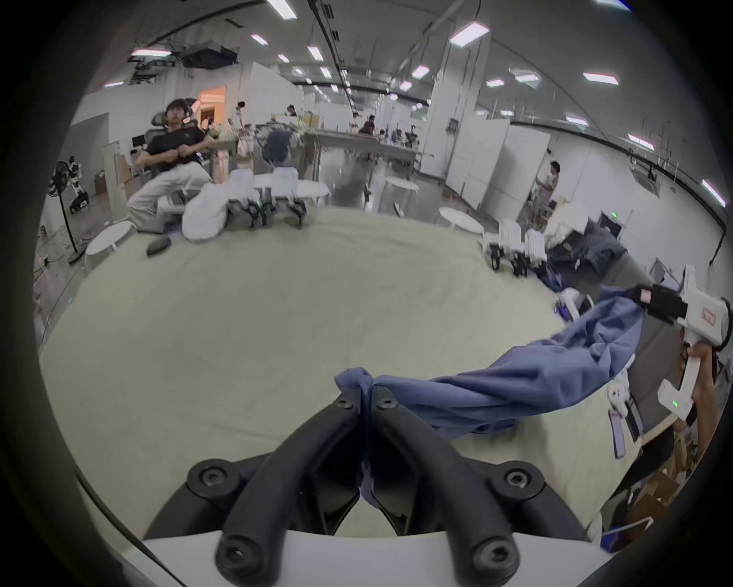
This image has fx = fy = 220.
- What is the distance between the camera and the spot at (208, 269)? [cm] Just the number.
= 44.8
- need distance the spot at (210, 354) to the spot at (465, 360)
[cm] Just the number.
= 47.5
- distance camera the spot at (498, 396)
[cm] Just the number.
= 14.9
- Is distance camera to the spot at (191, 289) smaller than 70 cm?
= yes
